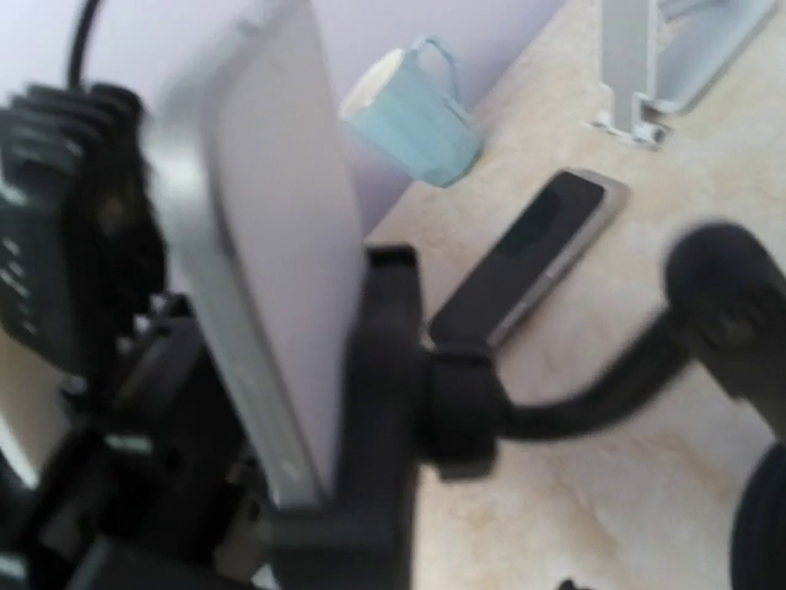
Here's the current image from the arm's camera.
Prompt: Distance of the white stand located at (647, 79) from the lens?
A) 4.2 cm
B) 17.2 cm
C) 34.8 cm
D) 8.5 cm
Response: C)

Prompt: How wide does the pale blue cup measure?
A) 12.5 cm
B) 6.8 cm
Response: A)

